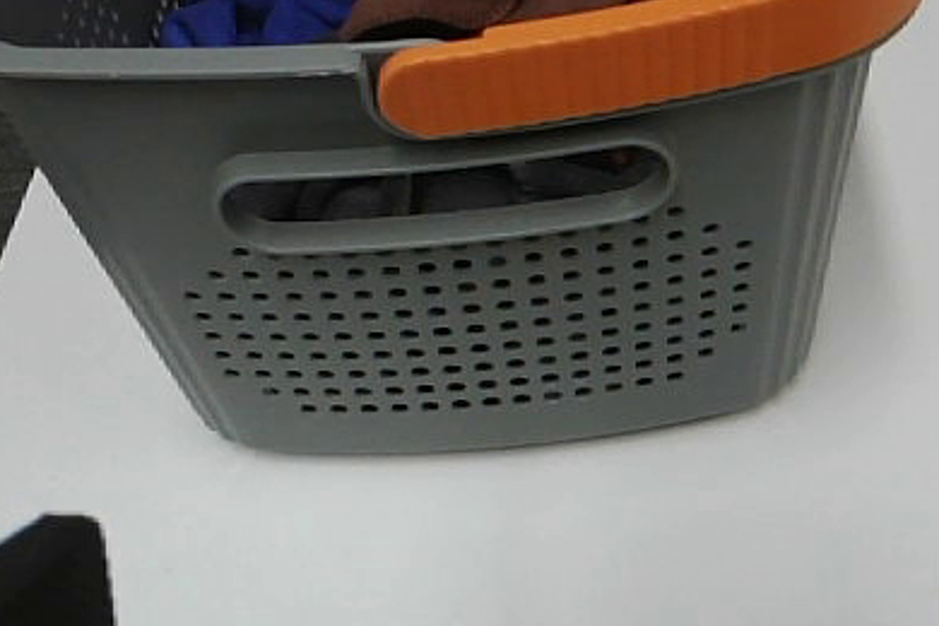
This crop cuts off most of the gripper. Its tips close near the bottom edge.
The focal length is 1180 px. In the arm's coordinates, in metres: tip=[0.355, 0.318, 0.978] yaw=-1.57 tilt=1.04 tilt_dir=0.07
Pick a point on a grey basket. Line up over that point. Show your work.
Grey basket: at (644, 306)
Spot straight below the gripper: below the picture
Gap right in the picture ≈ 0.017 m
Gap up in the picture ≈ 0.171 m
Picture right, in the arm's axes = (cos(yaw), sin(yaw)) = (cos(-1.57), sin(-1.57)) = (0.001, -1.000)
Picture up, in the arm's axes = (-sin(yaw), cos(yaw)) = (1.000, 0.001)
Move = gap right × picture right + gap up × picture up = 0.017 × (0.001, -1.000) + 0.171 × (1.000, 0.001) = (0.171, -0.017) m
Goal = tip + move = (0.355, 0.318) + (0.171, -0.017) = (0.526, 0.301) m
Distance to move = √(0.171² + (-0.017)²) = 0.172 m
Already lined up (within 0.02 m)? 0.172 ≥ 0.02, so no
